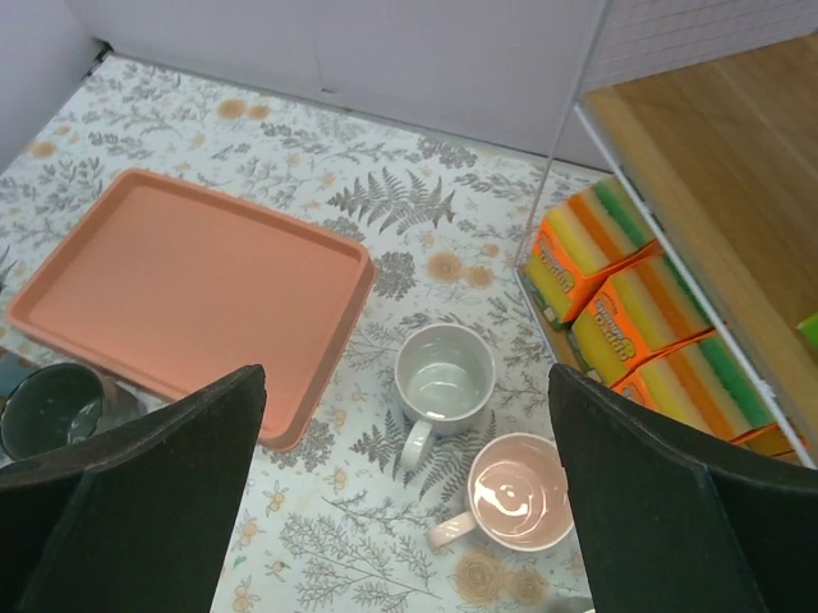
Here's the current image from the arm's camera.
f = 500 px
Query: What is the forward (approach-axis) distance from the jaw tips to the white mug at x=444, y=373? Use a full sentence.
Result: The gripper's remaining advance to be level with the white mug at x=444, y=373 is 20.3 cm.
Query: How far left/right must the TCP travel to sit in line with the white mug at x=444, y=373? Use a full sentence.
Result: In the left-right direction, the white mug at x=444, y=373 is displaced from the claw by 3.6 cm right.
